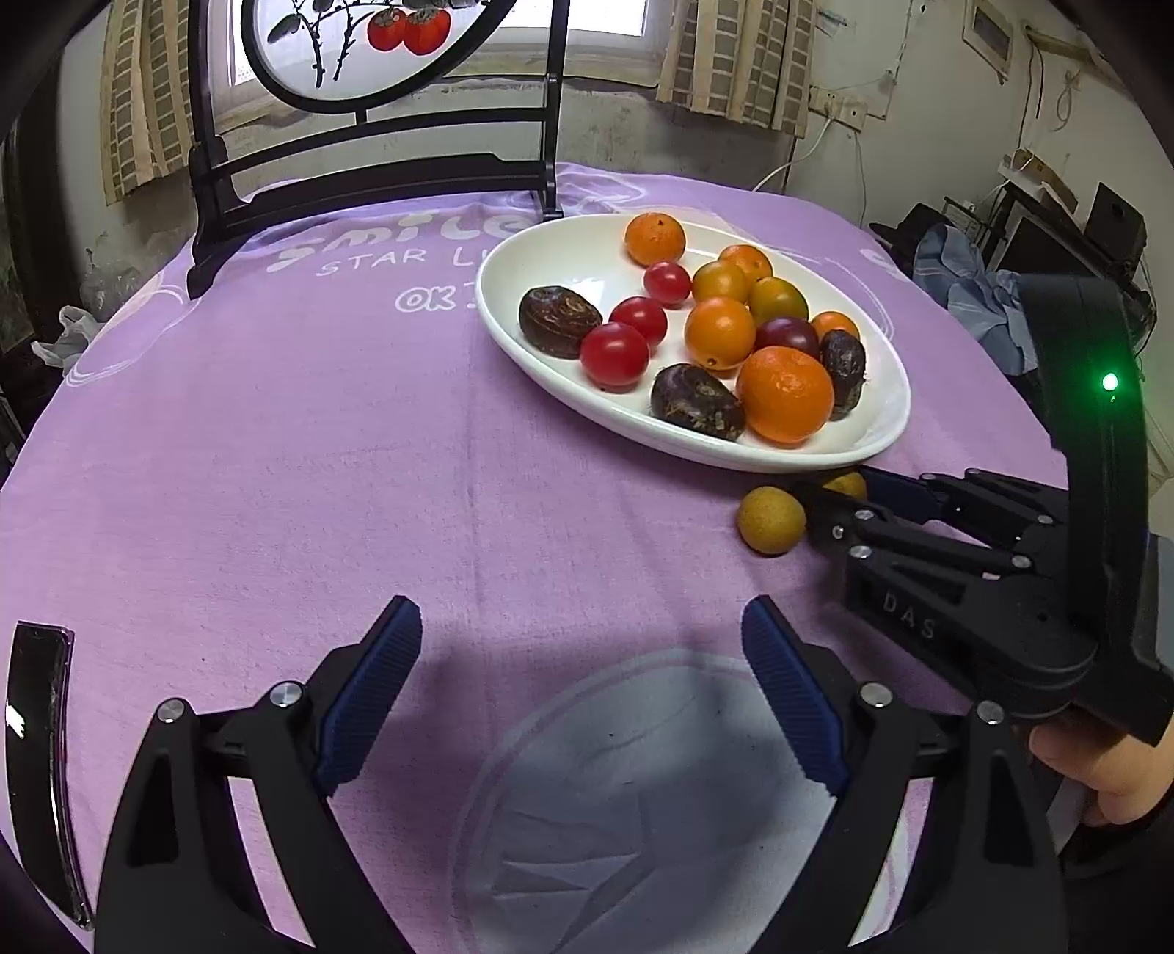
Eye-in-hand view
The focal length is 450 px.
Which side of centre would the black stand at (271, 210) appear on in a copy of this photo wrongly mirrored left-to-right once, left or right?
Right
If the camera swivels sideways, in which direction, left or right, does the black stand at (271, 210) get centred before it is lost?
Left
